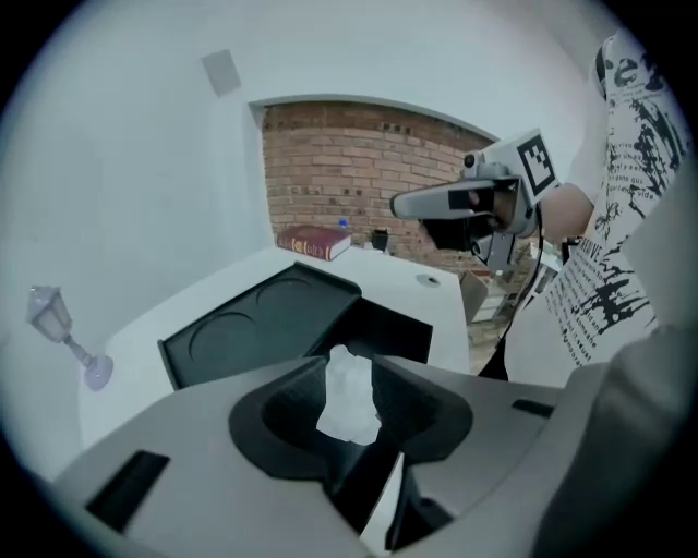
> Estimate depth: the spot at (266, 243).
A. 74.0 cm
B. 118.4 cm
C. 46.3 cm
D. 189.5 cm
B. 118.4 cm
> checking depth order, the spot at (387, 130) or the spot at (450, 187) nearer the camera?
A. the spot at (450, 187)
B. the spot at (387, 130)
A. the spot at (450, 187)
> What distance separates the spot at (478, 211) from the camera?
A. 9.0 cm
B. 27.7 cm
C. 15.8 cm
C. 15.8 cm
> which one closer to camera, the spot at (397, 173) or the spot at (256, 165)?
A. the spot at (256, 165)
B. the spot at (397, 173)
A. the spot at (256, 165)
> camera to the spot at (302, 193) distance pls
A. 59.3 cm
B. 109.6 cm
B. 109.6 cm
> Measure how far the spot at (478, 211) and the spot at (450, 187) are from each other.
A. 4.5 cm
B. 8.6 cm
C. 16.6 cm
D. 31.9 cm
A. 4.5 cm
